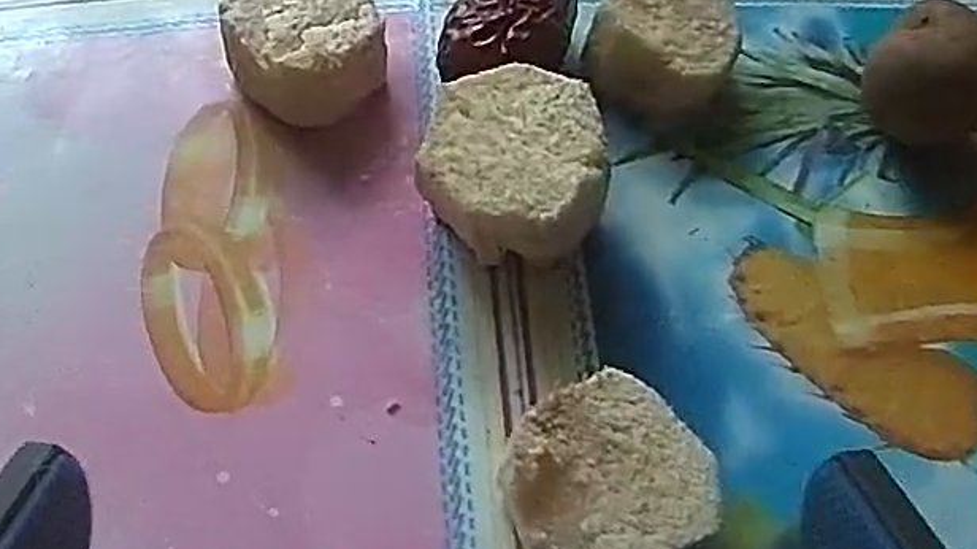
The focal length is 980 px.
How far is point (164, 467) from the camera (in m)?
0.128
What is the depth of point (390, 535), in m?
0.123
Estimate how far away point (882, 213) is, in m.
0.151
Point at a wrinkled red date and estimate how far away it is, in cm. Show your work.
Location: (514, 16)
Edge pixels: (444, 21), (575, 8)
Size in pixels = sqrt((575 - 444)^2 + (21 - 8)^2) = 132 px
Real size ≈ 2.2 cm
Depth = focal length * real size / size in pixels = 980 * 2.2 / 132 = 16.3 cm
